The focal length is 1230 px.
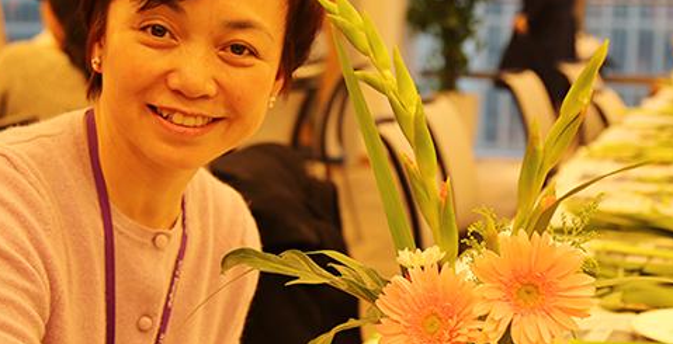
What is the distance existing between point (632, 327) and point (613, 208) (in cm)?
81

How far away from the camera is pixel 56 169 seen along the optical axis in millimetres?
1346

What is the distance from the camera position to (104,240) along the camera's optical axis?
137 centimetres

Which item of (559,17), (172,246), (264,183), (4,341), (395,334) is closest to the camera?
(395,334)

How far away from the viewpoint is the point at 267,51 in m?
1.33

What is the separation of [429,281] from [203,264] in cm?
60

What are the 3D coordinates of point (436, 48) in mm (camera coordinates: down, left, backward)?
(-871, -702, -8674)

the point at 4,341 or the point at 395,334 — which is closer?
the point at 395,334

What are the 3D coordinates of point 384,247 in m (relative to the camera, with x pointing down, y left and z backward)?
(0.37, -0.23, -6.01)

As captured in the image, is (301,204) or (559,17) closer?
(301,204)

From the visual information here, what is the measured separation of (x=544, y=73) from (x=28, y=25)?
4.55 meters

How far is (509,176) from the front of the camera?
27.8ft

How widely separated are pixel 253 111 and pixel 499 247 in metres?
0.46

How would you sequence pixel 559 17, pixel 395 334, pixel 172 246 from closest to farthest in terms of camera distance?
pixel 395 334
pixel 172 246
pixel 559 17

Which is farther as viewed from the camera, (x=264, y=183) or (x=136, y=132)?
(x=264, y=183)

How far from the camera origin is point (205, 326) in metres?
1.55

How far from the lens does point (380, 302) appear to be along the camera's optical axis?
1001 mm

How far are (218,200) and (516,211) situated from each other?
61 centimetres

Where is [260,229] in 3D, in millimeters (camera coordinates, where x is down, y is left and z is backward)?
(103, 135, -2187)

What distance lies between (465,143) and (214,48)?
2.38 metres

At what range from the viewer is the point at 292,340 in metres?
2.24

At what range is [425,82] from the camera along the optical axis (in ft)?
29.8

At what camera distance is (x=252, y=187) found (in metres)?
2.25
